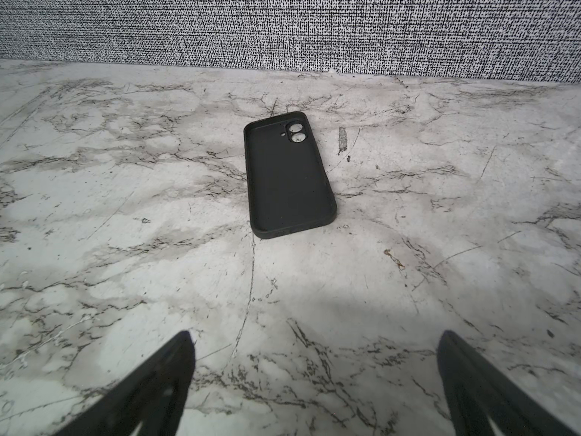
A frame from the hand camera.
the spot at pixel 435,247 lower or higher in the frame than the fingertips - Higher
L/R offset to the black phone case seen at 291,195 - Left: 0.021 m
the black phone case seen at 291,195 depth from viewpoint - 0.232 m
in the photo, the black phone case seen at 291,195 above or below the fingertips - Above
